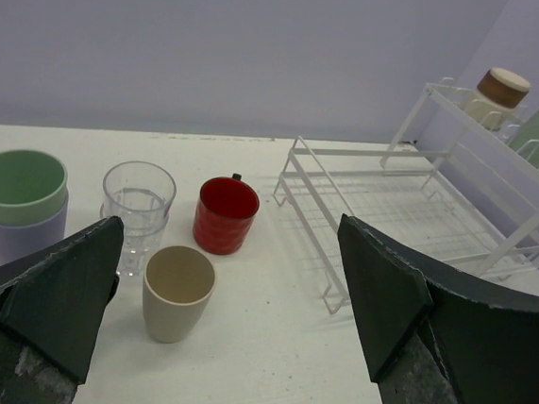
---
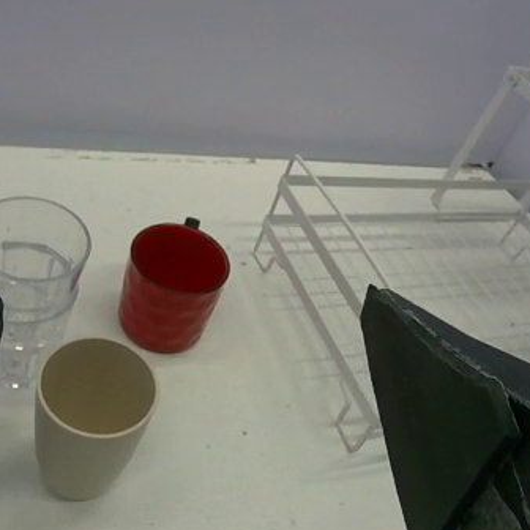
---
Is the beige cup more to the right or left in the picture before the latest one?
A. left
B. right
A
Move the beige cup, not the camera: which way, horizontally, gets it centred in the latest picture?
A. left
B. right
B
